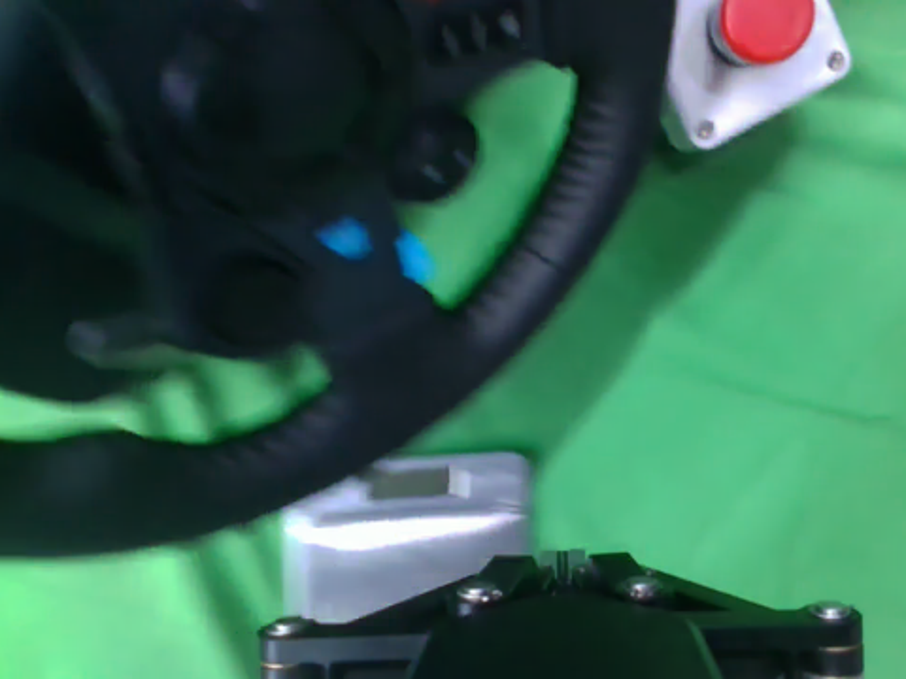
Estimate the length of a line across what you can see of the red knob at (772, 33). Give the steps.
True size ~ 3.2 cm
Endpoints: (712, 33), (810, 33)
Size in the image = 810 - 712 = 98 px
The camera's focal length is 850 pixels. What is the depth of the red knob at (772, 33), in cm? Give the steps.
Distance = focal length * true size / size in the image = 850 * 3.2 / 98 = 27.8 cm
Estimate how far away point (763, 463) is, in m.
0.407
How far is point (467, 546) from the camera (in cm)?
34.0
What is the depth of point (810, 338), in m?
0.398
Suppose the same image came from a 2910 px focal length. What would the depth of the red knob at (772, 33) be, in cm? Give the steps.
Distance = focal length * true size / size in the image = 2910 * 3.2 / 98 = 95.0 cm
